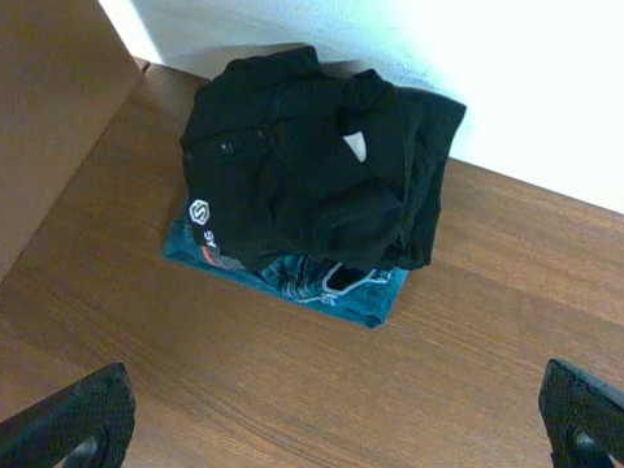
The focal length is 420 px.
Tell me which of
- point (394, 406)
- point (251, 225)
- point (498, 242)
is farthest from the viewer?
point (498, 242)

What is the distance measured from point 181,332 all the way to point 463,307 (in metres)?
0.339

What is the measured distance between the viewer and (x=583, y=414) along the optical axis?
0.076 meters

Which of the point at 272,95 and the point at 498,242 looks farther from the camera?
the point at 498,242

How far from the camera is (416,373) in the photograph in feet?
1.562

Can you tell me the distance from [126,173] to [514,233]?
52.5cm

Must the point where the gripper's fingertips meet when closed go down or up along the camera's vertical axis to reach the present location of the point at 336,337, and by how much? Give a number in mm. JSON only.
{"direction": "down", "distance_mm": 88}

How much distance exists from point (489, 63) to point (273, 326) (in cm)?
37.3

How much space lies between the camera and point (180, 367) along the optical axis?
497 millimetres

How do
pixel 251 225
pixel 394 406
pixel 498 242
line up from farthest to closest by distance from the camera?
pixel 498 242 > pixel 394 406 > pixel 251 225

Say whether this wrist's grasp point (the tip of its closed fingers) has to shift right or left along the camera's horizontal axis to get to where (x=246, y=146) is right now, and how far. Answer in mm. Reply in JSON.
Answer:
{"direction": "left", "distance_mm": 68}

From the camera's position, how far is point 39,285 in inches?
21.43

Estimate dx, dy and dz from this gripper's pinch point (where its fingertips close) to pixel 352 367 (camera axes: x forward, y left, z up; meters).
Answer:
(0.389, -0.042, -0.120)

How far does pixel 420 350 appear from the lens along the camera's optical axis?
48.5 centimetres

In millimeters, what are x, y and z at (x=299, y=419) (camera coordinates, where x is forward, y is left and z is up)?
(468, 13, -205)

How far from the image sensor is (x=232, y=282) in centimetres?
52.9

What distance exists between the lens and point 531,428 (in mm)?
447

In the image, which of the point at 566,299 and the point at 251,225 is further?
the point at 566,299

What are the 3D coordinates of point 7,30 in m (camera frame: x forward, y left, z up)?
(0.445, 0.308, 0.206)

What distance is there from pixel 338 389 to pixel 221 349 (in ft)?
0.473

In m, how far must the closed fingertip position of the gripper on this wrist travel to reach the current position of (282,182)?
0.324

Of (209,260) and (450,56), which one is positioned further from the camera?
(209,260)

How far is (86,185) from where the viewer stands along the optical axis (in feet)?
1.942

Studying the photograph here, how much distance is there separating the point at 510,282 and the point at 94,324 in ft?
1.669

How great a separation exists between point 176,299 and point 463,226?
1.223 ft

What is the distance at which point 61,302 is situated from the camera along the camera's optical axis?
535mm

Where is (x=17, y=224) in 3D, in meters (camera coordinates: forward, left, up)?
(0.540, 0.362, 0.012)
